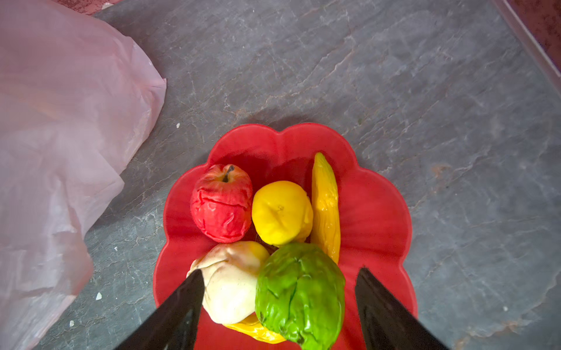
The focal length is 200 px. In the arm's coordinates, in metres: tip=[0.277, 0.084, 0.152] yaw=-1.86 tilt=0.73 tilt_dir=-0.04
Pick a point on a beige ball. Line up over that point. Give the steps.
Beige ball: pixel (231, 284)
Going straight down, the gripper lands at: (291, 258)
Offset right in the picture ≈ -0.056 m
Offset up in the picture ≈ -0.024 m
Picture right, in the arm's axes = (cos(yaw), sin(yaw)) = (cos(-1.86), sin(-1.86)) = (-0.285, -0.958)
Picture up, in the arm's axes = (-sin(yaw), cos(yaw)) = (0.958, -0.285)
Move = offset right * picture right + offset up * picture up = -0.056 * (-0.285, -0.958) + (-0.024) * (0.958, -0.285) = (-0.007, 0.060) m
New position = tip + move = (0.277, 0.084) + (-0.007, 0.060) = (0.270, 0.144) m
Length of the move = sqrt((-0.007)^2 + 0.060^2) = 0.060 m
Already lined up (within 0.02 m)? 0.060 >= 0.02, so no
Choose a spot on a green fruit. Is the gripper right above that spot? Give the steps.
Green fruit: pixel (300, 291)
Going straight down, the gripper lands at: (291, 258)
Offset right in the picture ≈ 0.006 m
Offset up in the picture ≈ -0.018 m
Picture right, in the arm's axes = (cos(yaw), sin(yaw)) = (cos(-1.86), sin(-1.86)) = (-0.285, -0.958)
Picture up, in the arm's axes = (-sin(yaw), cos(yaw)) = (0.958, -0.285)
Move = offset right * picture right + offset up * picture up = 0.006 * (-0.285, -0.958) + (-0.018) * (0.958, -0.285) = (-0.019, -0.001) m
New position = tip + move = (0.277, 0.084) + (-0.019, -0.001) = (0.258, 0.083) m
Length of the move = sqrt((-0.019)^2 + (-0.001)^2) = 0.019 m
Lined up (within 0.02 m)? 0.019 < 0.02, so yes
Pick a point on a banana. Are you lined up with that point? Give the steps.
Banana: pixel (326, 206)
Going straight down, the gripper lands at: (291, 258)
Offset right in the picture ≈ 0.030 m
Offset up in the picture ≈ 0.040 m
Picture right, in the arm's axes = (cos(yaw), sin(yaw)) = (cos(-1.86), sin(-1.86)) = (-0.285, -0.958)
Picture up, in the arm's axes = (-sin(yaw), cos(yaw)) = (0.958, -0.285)
Move = offset right * picture right + offset up * picture up = 0.030 * (-0.285, -0.958) + 0.040 * (0.958, -0.285) = (0.030, -0.040) m
New position = tip + move = (0.277, 0.084) + (0.030, -0.040) = (0.307, 0.044) m
Length of the move = sqrt(0.030^2 + (-0.040)^2) = 0.050 m
Lined up (within 0.02 m)? 0.050 >= 0.02, so no
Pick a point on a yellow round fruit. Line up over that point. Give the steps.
Yellow round fruit: pixel (280, 211)
Going straight down, the gripper lands at: (291, 258)
Offset right in the picture ≈ -0.012 m
Offset up in the picture ≈ 0.034 m
Picture right, in the arm's axes = (cos(yaw), sin(yaw)) = (cos(-1.86), sin(-1.86)) = (-0.285, -0.958)
Picture up, in the arm's axes = (-sin(yaw), cos(yaw)) = (0.958, -0.285)
Move = offset right * picture right + offset up * picture up = -0.012 * (-0.285, -0.958) + 0.034 * (0.958, -0.285) = (0.036, 0.002) m
New position = tip + move = (0.277, 0.084) + (0.036, 0.002) = (0.313, 0.086) m
Length of the move = sqrt(0.036^2 + 0.002^2) = 0.036 m
Already lined up (within 0.02 m)? 0.036 >= 0.02, so no
